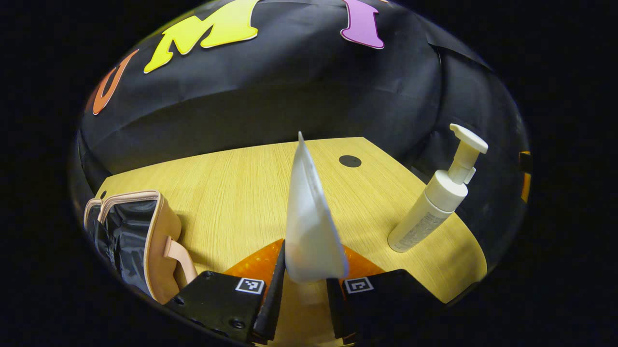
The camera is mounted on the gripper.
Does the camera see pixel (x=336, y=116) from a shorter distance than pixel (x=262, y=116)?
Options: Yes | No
No
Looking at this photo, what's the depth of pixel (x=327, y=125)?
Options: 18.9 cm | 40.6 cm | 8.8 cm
40.6 cm
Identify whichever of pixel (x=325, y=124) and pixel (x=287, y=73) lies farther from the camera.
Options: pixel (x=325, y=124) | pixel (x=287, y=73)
pixel (x=325, y=124)
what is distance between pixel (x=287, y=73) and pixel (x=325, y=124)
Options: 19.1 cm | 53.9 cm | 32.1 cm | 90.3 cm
19.1 cm
